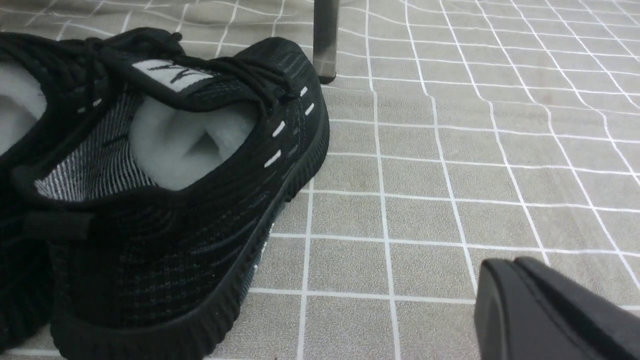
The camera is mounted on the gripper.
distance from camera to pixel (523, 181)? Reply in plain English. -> It's 318 millimeters away.
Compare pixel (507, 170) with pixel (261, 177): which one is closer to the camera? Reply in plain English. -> pixel (261, 177)
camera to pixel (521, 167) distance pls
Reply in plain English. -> Pixel (521, 167) sits about 329 millimeters away.
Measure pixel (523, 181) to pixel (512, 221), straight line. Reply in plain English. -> 43 millimeters
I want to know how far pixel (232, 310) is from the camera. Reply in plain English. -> It's 212 millimeters away.
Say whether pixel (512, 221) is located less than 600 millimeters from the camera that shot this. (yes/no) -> Yes.
